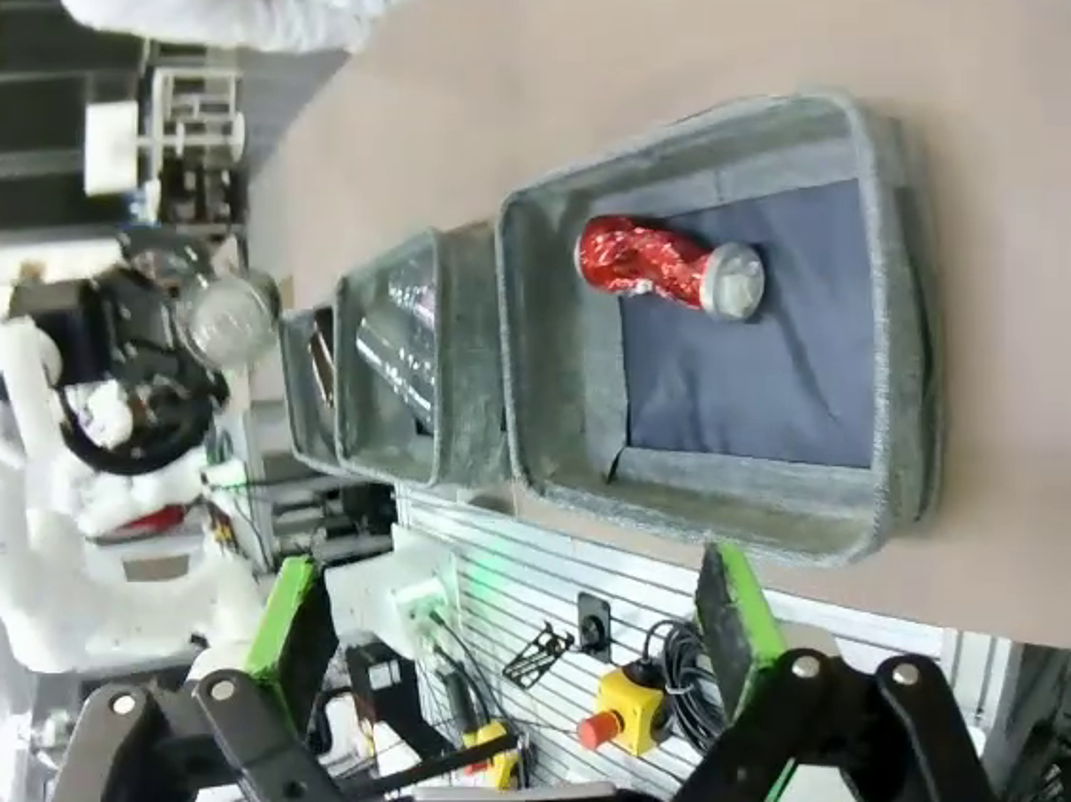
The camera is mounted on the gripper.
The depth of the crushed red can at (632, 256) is 43 cm.
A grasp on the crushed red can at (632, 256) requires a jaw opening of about 4 cm.
